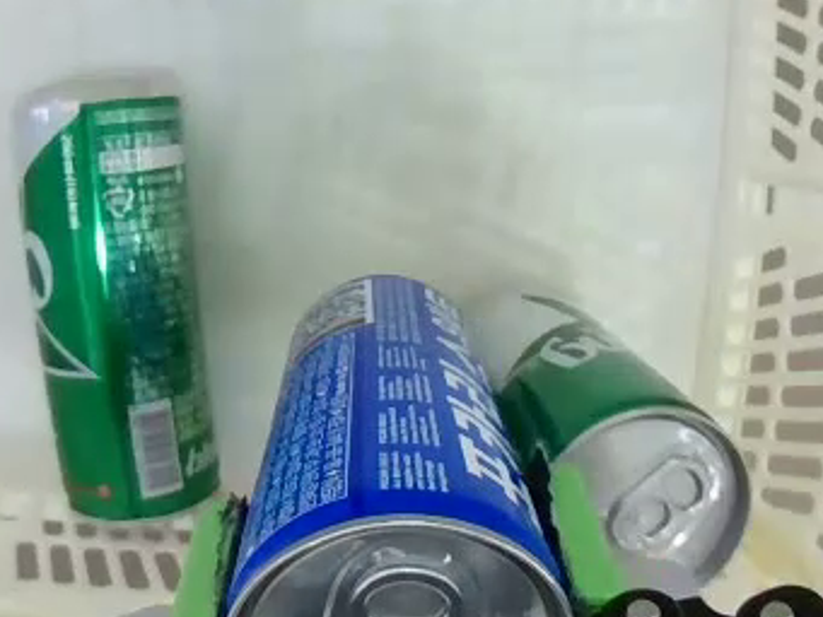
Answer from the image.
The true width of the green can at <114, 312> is 48 mm.
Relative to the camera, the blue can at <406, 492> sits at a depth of 105 mm.
